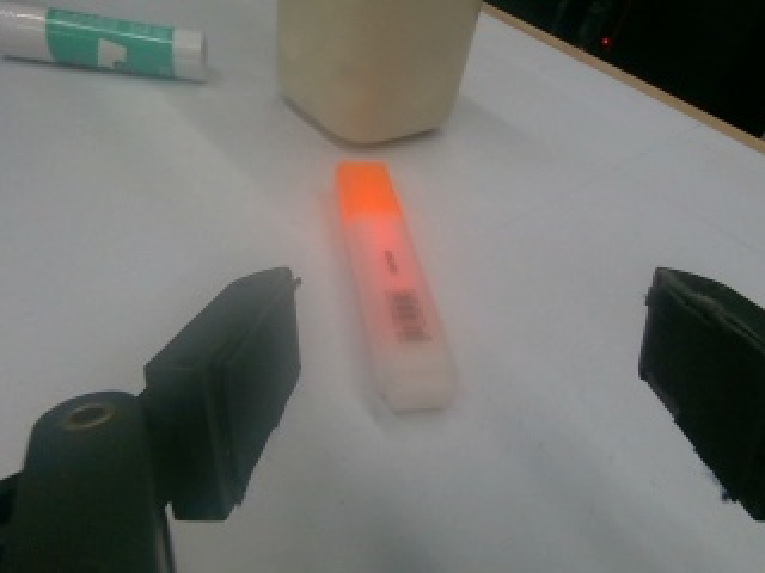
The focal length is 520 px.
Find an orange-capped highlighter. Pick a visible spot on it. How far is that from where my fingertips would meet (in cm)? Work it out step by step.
Where the fingertips would meet: pixel (470, 316), depth ≈ 11.2 cm
Orange-capped highlighter: pixel (414, 364), depth ≈ 15.6 cm
Forward = object depth - fingertip depth = 15.6 - 11.2 = 4.4 cm
Right of the fingertips ≈ -1.3 cm
Down from the fingertips ≈ 1.7 cm
Total distance = √(forward² + right² + down²) = √(4.4² + (-1.3)² + 1.7²) = 4.9 cm
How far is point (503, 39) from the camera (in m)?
0.46
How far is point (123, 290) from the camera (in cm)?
17.1
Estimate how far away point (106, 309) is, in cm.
16.5
